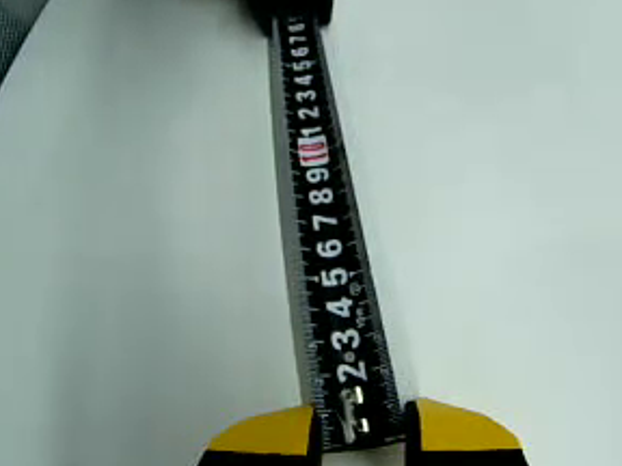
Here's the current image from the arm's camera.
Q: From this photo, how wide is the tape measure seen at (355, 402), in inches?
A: 1.0 in
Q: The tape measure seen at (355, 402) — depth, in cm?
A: 11.6 cm
